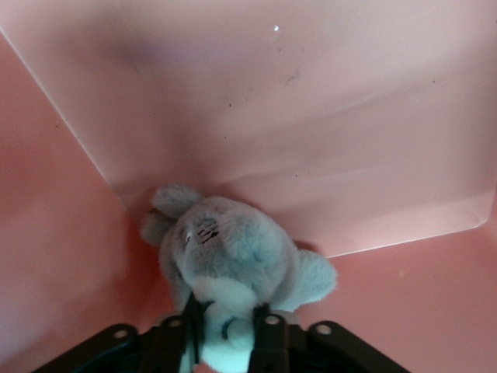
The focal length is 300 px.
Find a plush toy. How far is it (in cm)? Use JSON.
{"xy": [225, 252], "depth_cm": 13.6}
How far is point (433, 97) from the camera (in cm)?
14.3
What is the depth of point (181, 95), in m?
0.14
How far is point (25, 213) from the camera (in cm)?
12.2
